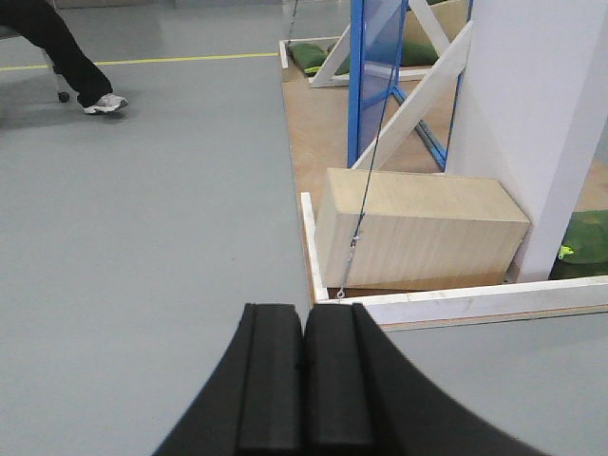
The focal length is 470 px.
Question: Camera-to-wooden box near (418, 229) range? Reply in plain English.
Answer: The wooden box near (418, 229) sits about 118 centimeters away.

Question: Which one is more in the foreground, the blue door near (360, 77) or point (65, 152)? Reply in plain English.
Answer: The blue door near (360, 77), it seems.

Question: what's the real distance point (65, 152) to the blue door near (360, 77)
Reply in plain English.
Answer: Close to 141 centimeters.

